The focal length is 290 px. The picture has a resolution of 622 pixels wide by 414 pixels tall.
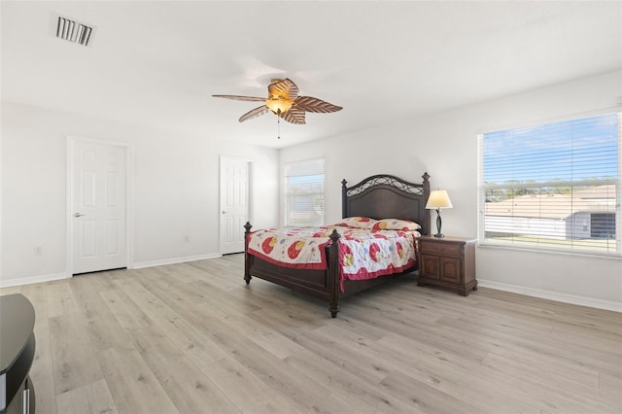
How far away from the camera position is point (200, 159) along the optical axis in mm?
5738

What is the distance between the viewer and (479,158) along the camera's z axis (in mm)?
3932

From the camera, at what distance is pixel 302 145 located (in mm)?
6508

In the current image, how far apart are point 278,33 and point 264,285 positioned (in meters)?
3.00

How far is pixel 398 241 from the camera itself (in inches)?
150

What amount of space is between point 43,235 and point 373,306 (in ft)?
15.5

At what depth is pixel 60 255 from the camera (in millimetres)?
4289

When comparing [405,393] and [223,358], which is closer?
[405,393]

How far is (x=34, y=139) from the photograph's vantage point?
4086mm

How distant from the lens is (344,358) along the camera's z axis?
2.09m

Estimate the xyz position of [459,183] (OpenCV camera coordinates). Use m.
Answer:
(2.12, -0.34, 4.11)

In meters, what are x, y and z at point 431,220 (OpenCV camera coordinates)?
(1.82, 0.20, 4.37)

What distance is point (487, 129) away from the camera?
12.6ft

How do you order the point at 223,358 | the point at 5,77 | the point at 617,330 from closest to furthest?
the point at 223,358 < the point at 617,330 < the point at 5,77

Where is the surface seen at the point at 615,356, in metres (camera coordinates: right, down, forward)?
(2.20, 1.08, 2.08)

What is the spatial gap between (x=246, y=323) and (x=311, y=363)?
36.2 inches

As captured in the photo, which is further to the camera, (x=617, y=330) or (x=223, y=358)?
(x=617, y=330)

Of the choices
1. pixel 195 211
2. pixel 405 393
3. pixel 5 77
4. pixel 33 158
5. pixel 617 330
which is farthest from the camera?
pixel 195 211

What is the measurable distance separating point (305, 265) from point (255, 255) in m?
1.07

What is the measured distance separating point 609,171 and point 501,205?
105 cm

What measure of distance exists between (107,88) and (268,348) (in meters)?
3.46

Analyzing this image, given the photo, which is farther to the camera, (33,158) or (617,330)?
(33,158)

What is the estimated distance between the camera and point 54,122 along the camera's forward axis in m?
4.24
